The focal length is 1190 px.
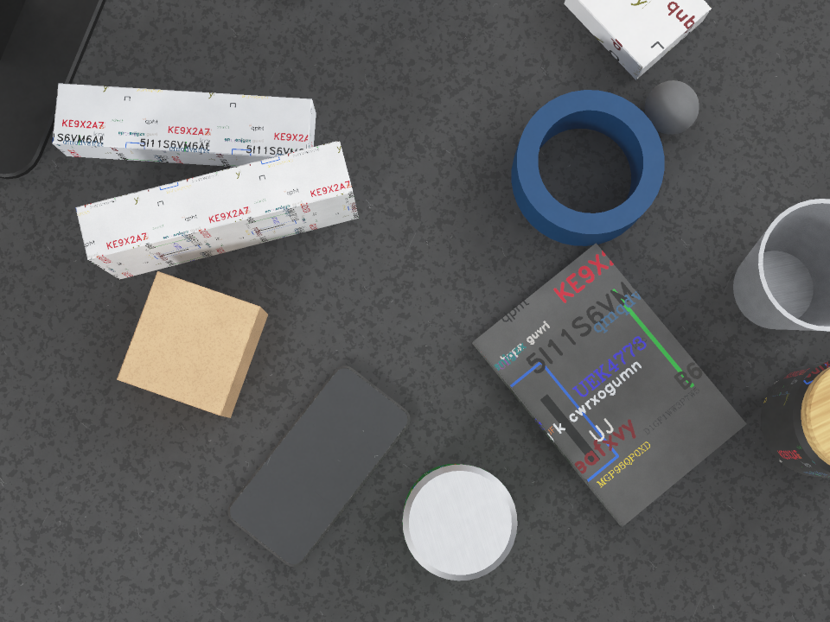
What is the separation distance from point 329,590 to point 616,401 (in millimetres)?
250

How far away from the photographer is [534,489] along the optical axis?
2.866 ft

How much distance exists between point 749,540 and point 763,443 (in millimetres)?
72

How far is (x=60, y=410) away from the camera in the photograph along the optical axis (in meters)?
0.88

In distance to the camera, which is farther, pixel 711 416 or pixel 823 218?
pixel 711 416

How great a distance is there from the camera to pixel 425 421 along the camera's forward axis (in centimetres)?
87.9

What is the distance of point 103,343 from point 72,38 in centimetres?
23.4

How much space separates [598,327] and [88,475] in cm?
39.0

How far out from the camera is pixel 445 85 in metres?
0.91

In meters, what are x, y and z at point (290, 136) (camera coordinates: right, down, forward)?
(-0.091, -0.127, 0.866)

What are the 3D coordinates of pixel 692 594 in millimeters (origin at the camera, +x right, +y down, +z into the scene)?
(202, 206, 864)

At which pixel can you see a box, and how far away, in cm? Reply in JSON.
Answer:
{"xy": [193, 345], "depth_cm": 83.8}

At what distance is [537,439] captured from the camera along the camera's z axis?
2.881ft

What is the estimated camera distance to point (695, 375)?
871 millimetres

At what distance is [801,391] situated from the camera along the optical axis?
80.1cm

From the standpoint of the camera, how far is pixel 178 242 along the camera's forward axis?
2.695 ft
